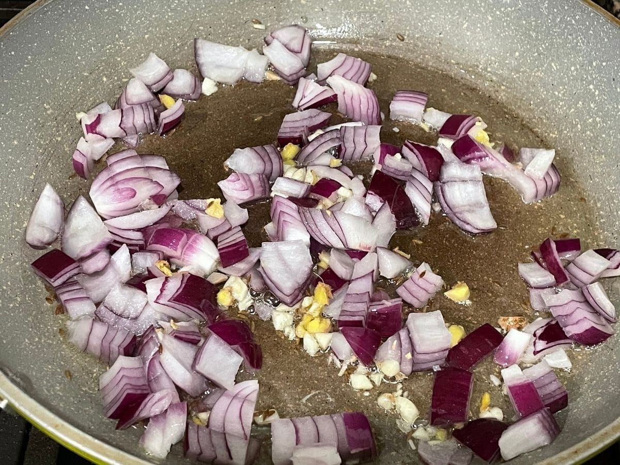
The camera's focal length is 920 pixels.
Prompt: Compare the point at (459, 34) with the onion piece at (577, 317): which one is closer to the camera?
Response: the onion piece at (577, 317)

Prompt: Estimate the distance from the camera to the chopped red onion at (339, 229). Measure in cm.
Response: around 35.0 cm

Prompt: Find the distance between the point at (556, 392) and the camera. Measure in cm.
Response: around 32.7 cm

Prompt: Based on this photo, what's the distance between the point at (86, 221) and the chopped red onion at (339, 229)? Measure in cm.
Response: around 9.7 cm

